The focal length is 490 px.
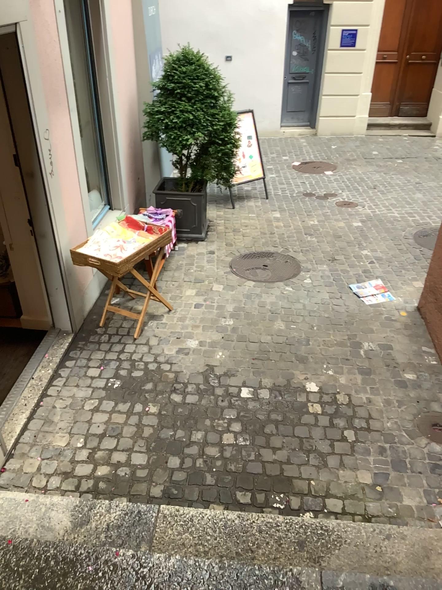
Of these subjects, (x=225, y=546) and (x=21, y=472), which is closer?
(x=225, y=546)

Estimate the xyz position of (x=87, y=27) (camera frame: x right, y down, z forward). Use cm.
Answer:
(-115, -227, 427)

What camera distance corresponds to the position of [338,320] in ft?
13.5

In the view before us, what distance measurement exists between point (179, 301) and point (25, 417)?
1.67m

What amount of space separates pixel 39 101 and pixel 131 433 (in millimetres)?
2172

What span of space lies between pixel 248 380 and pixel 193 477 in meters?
0.89

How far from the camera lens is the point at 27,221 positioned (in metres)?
3.45

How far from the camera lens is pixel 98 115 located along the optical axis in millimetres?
4648

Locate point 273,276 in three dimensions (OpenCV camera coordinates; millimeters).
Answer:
(520, -116, 4738)

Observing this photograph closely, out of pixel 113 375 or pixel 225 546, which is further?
pixel 113 375

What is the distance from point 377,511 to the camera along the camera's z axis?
101 inches

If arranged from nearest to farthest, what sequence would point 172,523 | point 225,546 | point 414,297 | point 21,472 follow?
point 225,546 < point 172,523 < point 21,472 < point 414,297

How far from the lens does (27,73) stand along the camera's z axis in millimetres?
3021

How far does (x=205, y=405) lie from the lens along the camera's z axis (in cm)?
328

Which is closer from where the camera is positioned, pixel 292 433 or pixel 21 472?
pixel 21 472

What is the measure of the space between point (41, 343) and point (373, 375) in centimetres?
249

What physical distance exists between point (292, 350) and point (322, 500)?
4.31ft

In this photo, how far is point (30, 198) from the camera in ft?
10.9

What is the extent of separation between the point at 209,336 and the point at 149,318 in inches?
22.3

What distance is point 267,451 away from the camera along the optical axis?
9.70 feet

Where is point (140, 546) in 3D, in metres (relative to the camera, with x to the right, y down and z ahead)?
(-0.36, 1.17, 2.22)

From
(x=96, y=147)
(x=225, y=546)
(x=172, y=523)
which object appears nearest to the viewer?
(x=225, y=546)

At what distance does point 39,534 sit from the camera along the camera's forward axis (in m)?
2.31
